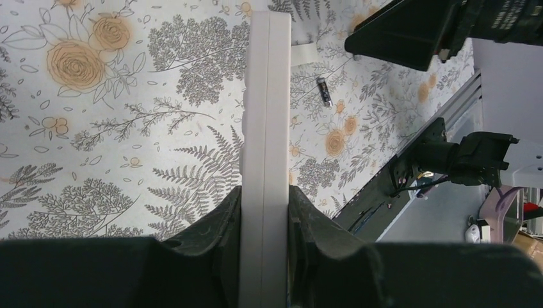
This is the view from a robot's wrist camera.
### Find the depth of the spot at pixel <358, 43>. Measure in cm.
26.0 centimeters.

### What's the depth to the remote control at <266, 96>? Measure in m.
0.119 meters.

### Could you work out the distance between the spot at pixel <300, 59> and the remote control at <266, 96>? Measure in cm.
26.2 centimeters.

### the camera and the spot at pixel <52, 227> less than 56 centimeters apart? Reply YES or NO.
YES.

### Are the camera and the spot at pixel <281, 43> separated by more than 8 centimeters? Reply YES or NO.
YES.

